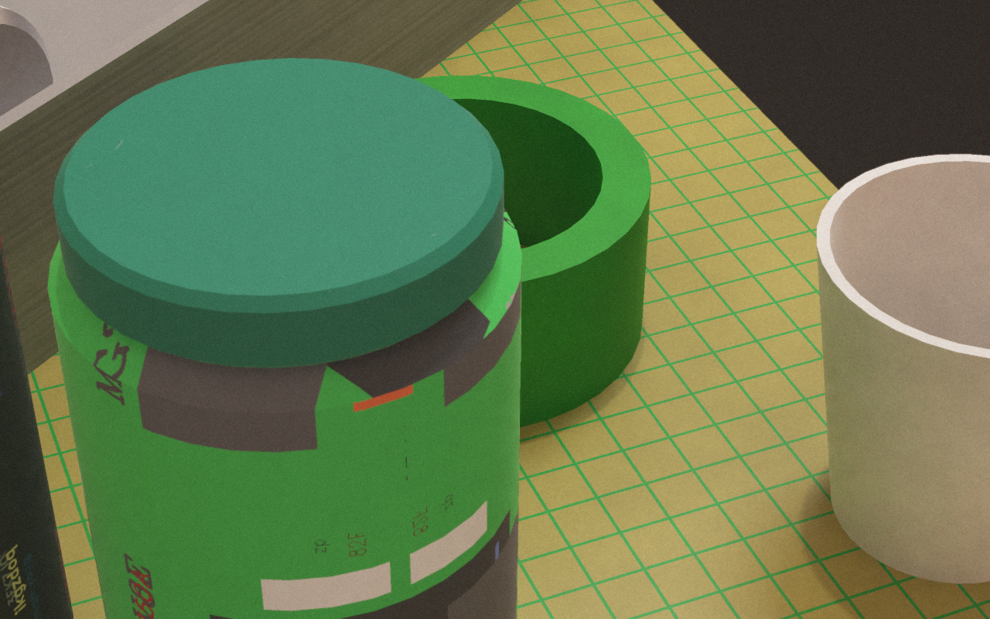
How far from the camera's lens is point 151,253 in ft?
1.03

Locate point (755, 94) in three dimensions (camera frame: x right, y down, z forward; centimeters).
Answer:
(17.6, -14.6, 129.4)

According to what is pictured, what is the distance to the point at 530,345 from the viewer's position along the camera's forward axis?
1.599 feet

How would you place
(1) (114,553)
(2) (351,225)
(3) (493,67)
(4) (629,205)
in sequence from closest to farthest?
(2) (351,225), (1) (114,553), (4) (629,205), (3) (493,67)

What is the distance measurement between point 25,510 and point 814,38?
0.88m

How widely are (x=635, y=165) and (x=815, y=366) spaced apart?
0.244 ft

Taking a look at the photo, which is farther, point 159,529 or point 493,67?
point 493,67

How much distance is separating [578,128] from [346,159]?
0.663ft

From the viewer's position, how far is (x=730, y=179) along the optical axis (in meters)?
0.60

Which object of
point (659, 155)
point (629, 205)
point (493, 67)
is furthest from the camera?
point (493, 67)

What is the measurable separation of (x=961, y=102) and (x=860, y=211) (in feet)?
2.09

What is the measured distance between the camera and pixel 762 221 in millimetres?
578

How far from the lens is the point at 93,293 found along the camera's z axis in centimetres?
31.8

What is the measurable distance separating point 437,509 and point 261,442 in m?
0.04

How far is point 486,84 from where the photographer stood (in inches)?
21.57

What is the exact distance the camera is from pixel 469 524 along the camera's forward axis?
34.9 centimetres

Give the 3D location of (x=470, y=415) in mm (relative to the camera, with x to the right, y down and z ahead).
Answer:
(-4, 19, 334)

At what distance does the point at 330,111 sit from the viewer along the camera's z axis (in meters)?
0.35

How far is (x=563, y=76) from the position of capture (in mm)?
645

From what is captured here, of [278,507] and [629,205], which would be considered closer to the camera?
[278,507]

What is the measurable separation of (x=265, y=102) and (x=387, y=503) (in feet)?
0.26

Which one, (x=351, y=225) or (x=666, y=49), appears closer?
(x=351, y=225)

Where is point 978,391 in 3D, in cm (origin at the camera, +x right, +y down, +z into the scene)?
(10.4, 1.7, 41.0)
